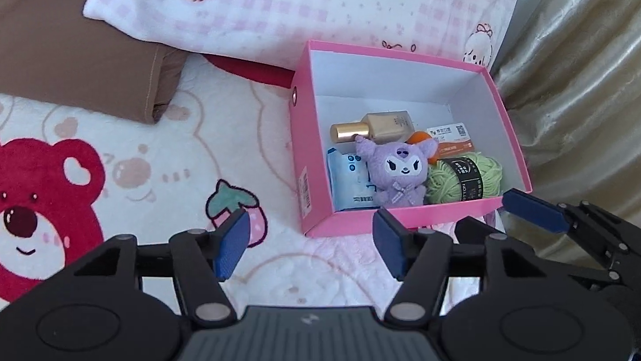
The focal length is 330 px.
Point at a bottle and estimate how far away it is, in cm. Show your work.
Location: (392, 126)
Edge pixels: (371, 113), (373, 140)
Apparent size = √((373 − 371)² + (140 − 113)²) = 27 px
Actual size ≈ 3.5 cm
Distance from the camera = focal length × actual size ÷ apparent size = 330 × 3.5 ÷ 27 = 42.8 cm
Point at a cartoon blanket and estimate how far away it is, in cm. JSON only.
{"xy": [44, 180], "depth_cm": 30.1}
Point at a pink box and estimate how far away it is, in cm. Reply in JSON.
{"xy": [340, 84], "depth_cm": 45.1}
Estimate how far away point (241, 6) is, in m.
0.341
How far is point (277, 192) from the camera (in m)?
0.387
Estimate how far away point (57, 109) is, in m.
0.341
